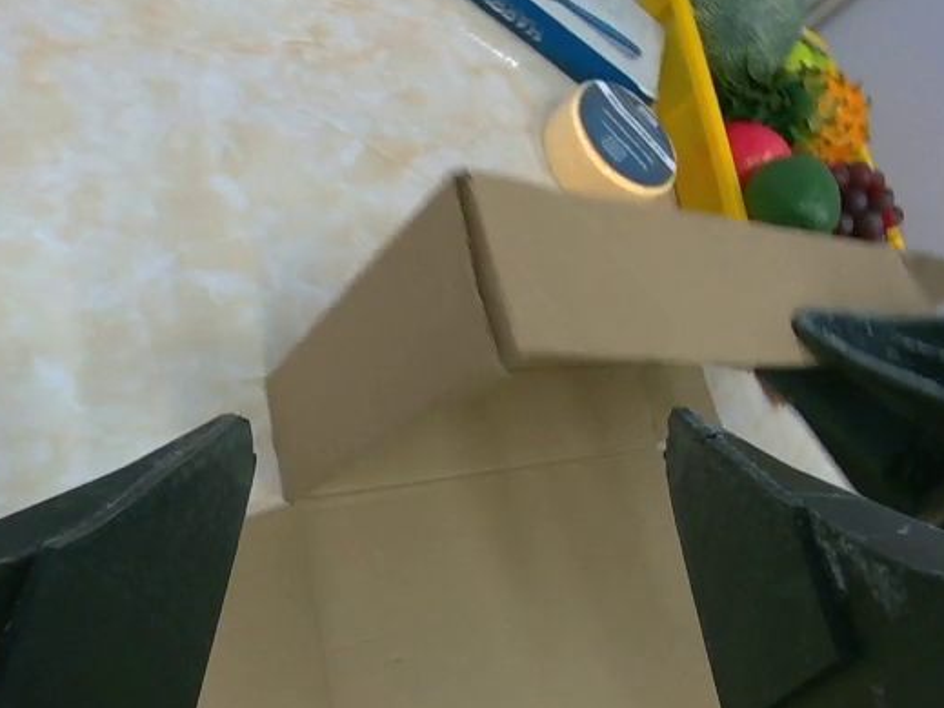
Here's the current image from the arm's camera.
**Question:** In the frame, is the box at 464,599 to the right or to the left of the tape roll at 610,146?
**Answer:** Left

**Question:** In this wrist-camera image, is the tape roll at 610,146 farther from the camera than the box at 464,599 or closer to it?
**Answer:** Farther

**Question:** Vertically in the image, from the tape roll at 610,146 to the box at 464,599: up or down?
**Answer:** Down

